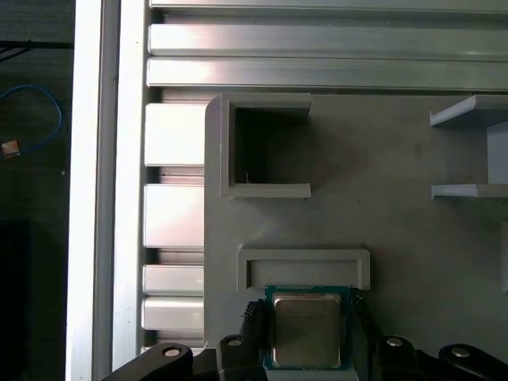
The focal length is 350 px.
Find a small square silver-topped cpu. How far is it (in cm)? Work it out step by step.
Position in the image: (307, 342)
Edge pixels: (274, 330), (341, 330)
Span in pixels = 341 - 274 = 67 px
True span ≈ 2.8 cm
Distance from the camera = focal length * true span / span in pixels = 350 * 2.8 / 67 = 14.6 cm
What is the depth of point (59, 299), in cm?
101.2
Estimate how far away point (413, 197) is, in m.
0.168
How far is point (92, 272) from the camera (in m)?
0.172
